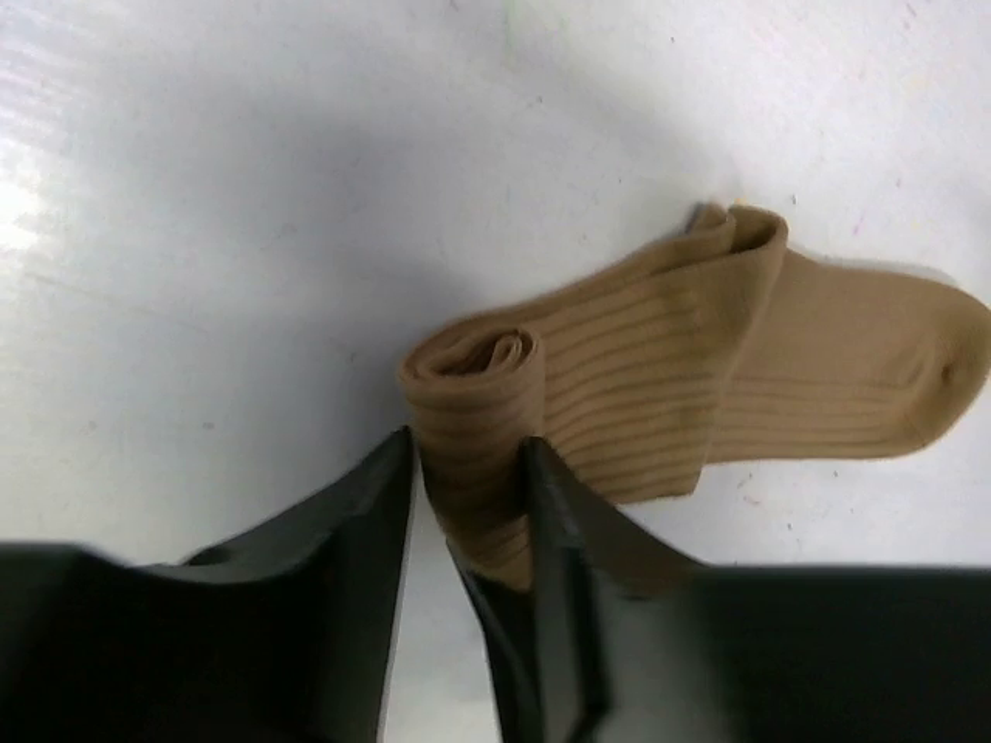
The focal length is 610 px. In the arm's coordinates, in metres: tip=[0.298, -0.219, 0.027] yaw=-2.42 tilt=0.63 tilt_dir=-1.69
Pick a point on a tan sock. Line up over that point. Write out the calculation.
Tan sock: at (720, 347)
Spot straight below the gripper: (469, 447)
Offset right in the picture: about 0.079 m
Offset up in the picture: about 0.012 m
Picture right, in the arm's axes = (cos(yaw), sin(yaw)) = (cos(-2.42), sin(-2.42)) = (-0.751, -0.661)
Picture up, in the arm's axes = (-sin(yaw), cos(yaw)) = (0.661, -0.751)
Move = offset right * picture right + offset up * picture up = 0.079 * (-0.751, -0.661) + 0.012 * (0.661, -0.751) = (-0.051, -0.061) m
Goal = tip + move = (0.298, -0.219) + (-0.051, -0.061) = (0.247, -0.280) m
Distance to move = sqrt((-0.051)^2 + (-0.061)^2) = 0.080 m
Lined up before moving (within 0.02 m)? 0.080 >= 0.02, so no
